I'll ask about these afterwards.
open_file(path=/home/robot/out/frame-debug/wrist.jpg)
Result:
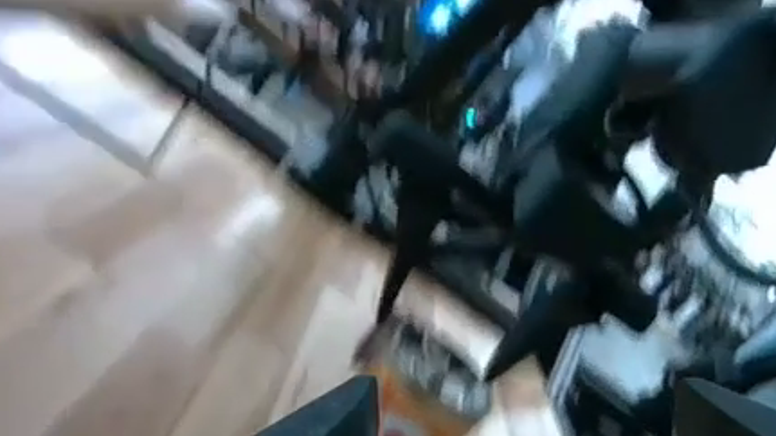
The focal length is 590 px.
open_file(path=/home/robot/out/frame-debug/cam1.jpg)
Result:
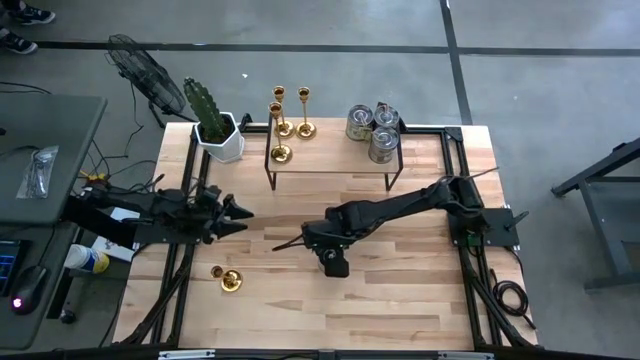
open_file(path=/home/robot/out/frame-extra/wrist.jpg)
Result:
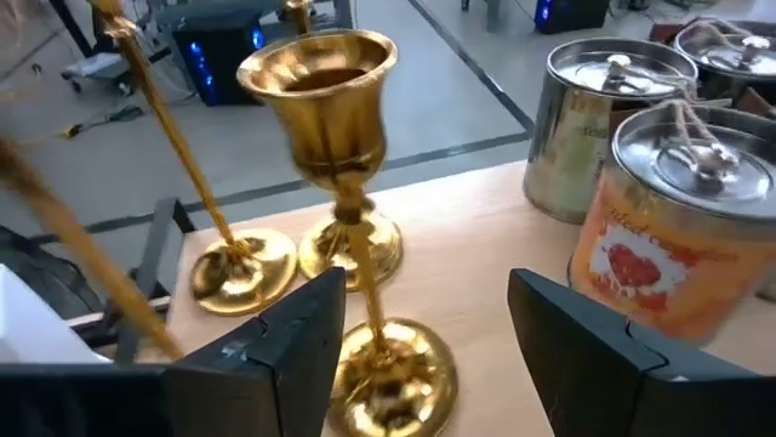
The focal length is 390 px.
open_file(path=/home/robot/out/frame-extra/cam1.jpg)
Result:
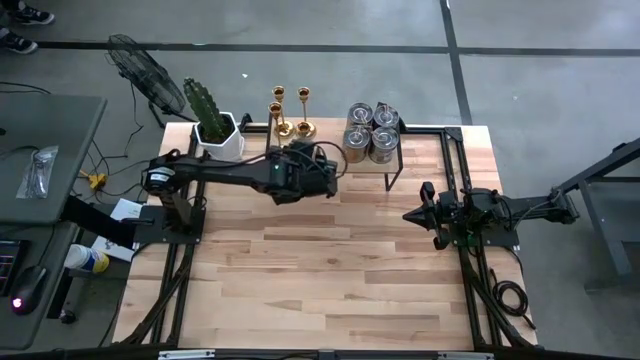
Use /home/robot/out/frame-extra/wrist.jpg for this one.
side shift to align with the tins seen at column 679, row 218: right by 10.0 cm
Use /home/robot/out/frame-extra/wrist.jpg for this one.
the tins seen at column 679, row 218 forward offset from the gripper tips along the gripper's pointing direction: 4.3 cm
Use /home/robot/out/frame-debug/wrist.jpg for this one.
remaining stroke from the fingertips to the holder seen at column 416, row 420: 20.1 cm
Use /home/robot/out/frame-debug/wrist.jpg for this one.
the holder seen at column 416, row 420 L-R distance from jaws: left by 4.4 cm
